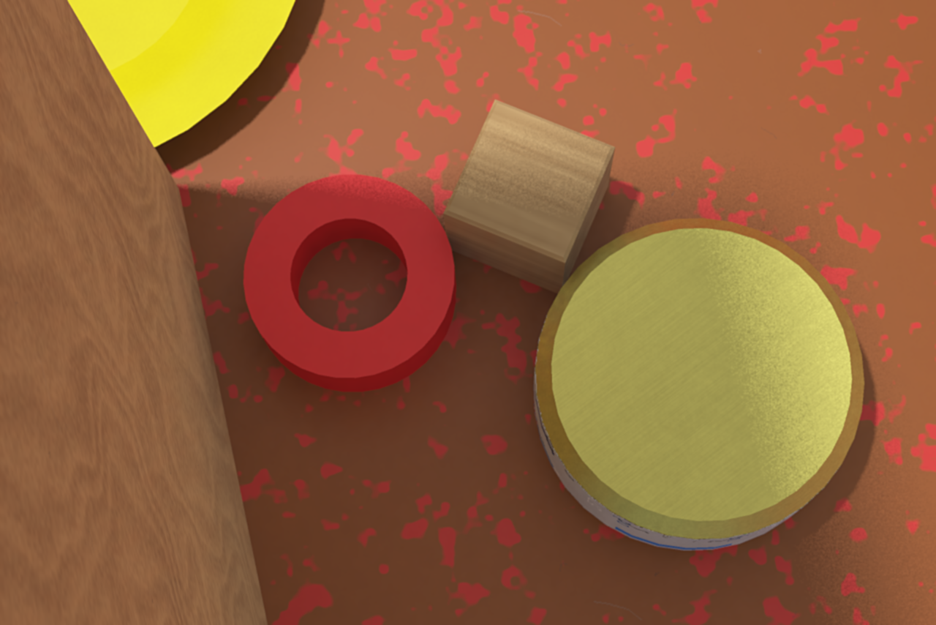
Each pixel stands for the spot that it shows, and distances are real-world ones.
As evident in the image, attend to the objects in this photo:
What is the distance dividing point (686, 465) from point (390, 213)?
10.7cm

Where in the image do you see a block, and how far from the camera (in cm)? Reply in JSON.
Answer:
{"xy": [528, 196], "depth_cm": 44.4}

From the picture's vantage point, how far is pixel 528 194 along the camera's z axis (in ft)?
1.456

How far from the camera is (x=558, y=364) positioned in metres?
0.432

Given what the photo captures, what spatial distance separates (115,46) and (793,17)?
0.652 feet

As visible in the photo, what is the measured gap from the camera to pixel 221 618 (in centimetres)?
37.3

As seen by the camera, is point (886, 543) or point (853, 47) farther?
point (853, 47)

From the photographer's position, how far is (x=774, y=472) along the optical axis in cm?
42.4

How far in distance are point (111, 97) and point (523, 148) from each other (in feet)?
0.370

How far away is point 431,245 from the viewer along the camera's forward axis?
45.8cm

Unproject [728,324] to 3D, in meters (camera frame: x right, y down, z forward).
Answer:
(0.067, 0.003, 0.434)

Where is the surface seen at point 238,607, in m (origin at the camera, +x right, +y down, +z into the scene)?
(-0.055, 0.071, 0.404)

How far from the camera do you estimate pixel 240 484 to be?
46.2cm

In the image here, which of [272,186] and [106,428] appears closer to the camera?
[106,428]

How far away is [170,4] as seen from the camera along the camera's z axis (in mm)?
493

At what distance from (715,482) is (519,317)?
0.079 meters

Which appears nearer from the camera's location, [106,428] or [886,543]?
[106,428]

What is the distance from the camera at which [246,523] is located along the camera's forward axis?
17.99 inches
